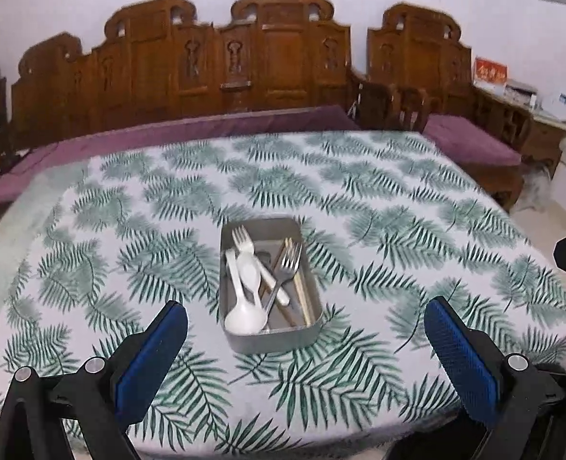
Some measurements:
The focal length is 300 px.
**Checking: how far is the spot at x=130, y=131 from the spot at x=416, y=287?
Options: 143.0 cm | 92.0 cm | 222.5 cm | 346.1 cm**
143.0 cm

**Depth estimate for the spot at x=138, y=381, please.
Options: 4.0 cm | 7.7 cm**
7.7 cm

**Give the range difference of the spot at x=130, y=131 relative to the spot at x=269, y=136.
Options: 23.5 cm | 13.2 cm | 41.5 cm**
41.5 cm

